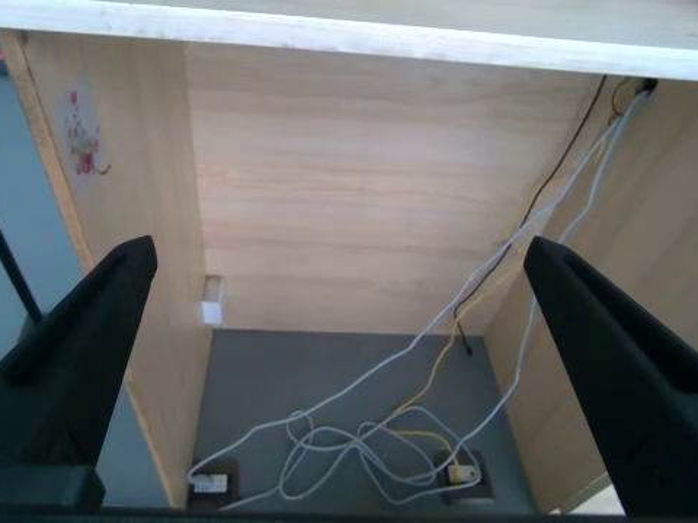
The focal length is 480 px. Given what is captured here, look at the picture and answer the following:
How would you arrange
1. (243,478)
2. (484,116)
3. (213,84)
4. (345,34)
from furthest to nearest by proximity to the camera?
(243,478) → (484,116) → (213,84) → (345,34)

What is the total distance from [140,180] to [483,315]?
3.335 ft

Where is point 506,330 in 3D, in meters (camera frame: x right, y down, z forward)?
(0.403, 0.181, 1.271)

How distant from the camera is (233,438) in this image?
110.7 cm

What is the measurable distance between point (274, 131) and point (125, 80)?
43.1 cm

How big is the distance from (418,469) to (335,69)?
0.88 m

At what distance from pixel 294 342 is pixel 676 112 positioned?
3.044 ft

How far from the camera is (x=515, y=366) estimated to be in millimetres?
1227

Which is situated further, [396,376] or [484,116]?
[396,376]

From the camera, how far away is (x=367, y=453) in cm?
113.1

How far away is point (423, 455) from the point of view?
115.2cm

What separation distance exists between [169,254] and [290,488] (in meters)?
0.63

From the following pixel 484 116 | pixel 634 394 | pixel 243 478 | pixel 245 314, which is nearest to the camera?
pixel 634 394

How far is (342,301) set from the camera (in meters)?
1.25

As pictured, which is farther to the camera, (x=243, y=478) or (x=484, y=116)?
(x=243, y=478)

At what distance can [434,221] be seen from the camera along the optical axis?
1.09 metres

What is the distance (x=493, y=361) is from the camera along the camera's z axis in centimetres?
133.3

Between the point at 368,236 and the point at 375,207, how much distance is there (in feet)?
0.27

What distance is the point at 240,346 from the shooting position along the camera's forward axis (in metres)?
1.26

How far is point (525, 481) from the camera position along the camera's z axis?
116.1cm

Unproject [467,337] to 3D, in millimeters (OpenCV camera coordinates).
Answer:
(331, 217, 1378)

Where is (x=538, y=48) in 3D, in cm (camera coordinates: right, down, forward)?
(10.6, -11.8, 28.5)
